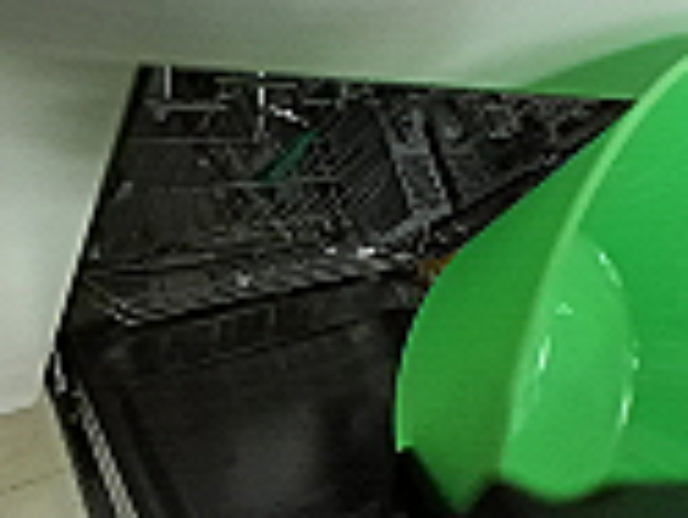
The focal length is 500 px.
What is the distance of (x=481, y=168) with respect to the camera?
734mm

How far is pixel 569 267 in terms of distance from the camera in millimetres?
172

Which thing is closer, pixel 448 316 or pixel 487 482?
pixel 487 482

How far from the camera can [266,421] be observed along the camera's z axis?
0.54 meters

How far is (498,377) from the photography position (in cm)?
9.8

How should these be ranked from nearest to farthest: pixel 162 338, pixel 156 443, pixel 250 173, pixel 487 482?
pixel 487 482 < pixel 156 443 < pixel 162 338 < pixel 250 173

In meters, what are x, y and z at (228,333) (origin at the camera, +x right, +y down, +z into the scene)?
(-0.148, 0.095, 0.636)

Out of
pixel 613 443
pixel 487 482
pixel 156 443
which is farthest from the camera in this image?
pixel 156 443

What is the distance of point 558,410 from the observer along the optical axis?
177 mm

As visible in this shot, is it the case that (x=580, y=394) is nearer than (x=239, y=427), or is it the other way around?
(x=580, y=394)

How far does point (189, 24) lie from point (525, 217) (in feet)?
0.31

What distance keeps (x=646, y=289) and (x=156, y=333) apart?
539 mm

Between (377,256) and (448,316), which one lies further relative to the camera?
(377,256)

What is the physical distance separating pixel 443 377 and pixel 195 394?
18.98 inches

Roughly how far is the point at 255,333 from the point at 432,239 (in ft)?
1.05

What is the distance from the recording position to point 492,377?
0.324 feet

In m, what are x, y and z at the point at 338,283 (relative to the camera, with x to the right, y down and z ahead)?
(-0.009, 0.038, 0.761)

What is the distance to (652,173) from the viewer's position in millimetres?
155

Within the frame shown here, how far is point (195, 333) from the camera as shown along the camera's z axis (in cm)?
61.7

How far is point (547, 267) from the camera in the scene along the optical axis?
96 mm

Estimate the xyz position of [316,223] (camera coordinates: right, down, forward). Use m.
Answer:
(-0.044, -0.056, 0.789)

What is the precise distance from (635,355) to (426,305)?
0.11 metres

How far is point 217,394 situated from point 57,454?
36.3 cm
